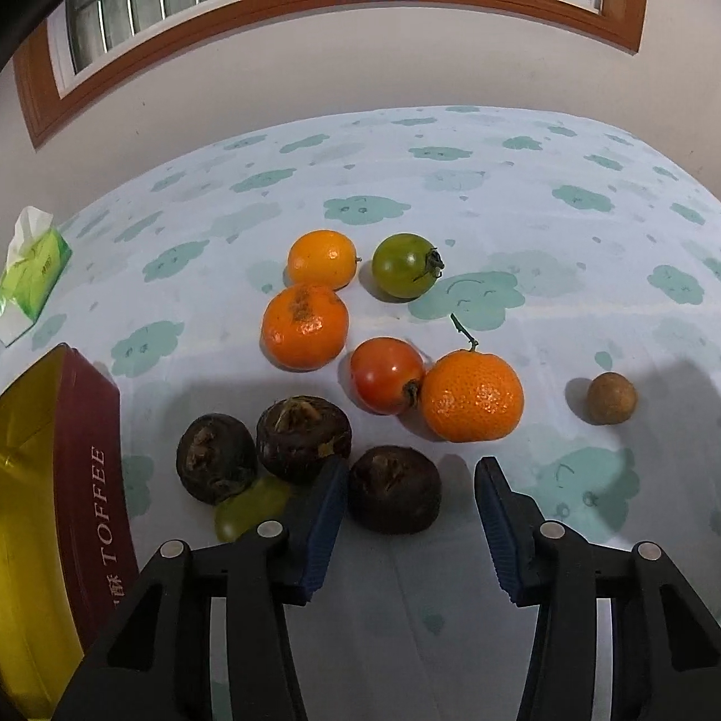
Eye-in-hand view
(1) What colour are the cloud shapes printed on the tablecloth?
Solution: The cloud shapes are pale green.
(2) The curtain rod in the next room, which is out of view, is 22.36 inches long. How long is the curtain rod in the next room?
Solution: The curtain rod is 22.36 inches long.
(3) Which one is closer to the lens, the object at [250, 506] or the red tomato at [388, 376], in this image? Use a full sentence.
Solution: In the comparison between the object at [250, 506] and the red tomato at [388, 376], the closer to the camera is the object at [250, 506].
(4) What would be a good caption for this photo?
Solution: A robot gripper reaches toward assorted fruit and other produce on a patterned tablecloth.
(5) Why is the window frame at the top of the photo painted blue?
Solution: The window frame isn't blue; it is a brown, wood-like colour.
